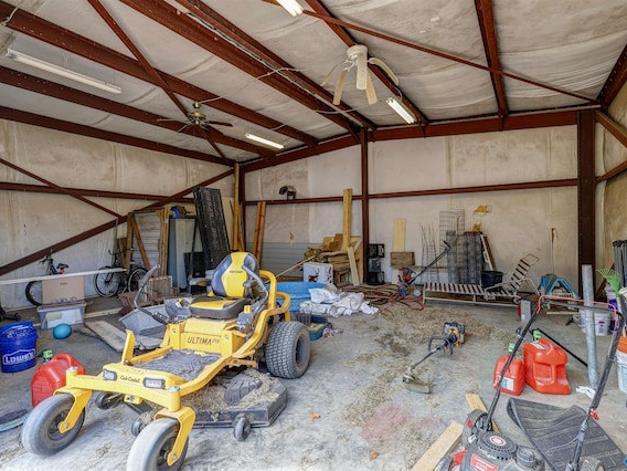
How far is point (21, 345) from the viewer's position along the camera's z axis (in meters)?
3.27

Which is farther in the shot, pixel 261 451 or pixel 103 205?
pixel 103 205

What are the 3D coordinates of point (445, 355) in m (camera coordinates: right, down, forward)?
(1.37, 1.25, 3.54)

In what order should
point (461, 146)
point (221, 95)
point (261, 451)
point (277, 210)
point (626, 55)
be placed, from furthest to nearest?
point (277, 210) > point (461, 146) > point (221, 95) > point (626, 55) > point (261, 451)

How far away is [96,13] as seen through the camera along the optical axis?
364 cm

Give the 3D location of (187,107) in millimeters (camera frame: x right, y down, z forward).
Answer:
(-2330, -2351, 6292)

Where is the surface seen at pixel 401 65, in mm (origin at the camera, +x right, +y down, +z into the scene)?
(1227, -2370, 4754)

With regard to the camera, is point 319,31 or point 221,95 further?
point 221,95

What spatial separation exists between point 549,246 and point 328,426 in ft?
20.5

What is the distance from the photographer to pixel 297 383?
9.79 feet

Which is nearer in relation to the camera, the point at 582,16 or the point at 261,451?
the point at 261,451

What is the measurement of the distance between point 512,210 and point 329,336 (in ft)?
16.2

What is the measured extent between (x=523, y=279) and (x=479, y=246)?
1344mm

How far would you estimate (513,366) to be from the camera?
2710mm

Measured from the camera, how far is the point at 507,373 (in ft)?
8.85

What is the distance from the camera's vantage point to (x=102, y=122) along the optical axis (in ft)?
22.3

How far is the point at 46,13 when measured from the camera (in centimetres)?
364

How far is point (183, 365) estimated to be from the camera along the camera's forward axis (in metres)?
2.39

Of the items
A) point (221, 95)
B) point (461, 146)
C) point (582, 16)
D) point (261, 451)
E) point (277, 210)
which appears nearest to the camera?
point (261, 451)

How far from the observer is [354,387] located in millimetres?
2910

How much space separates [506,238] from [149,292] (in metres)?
6.78

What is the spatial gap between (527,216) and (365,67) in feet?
15.8

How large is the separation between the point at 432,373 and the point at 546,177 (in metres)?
5.38
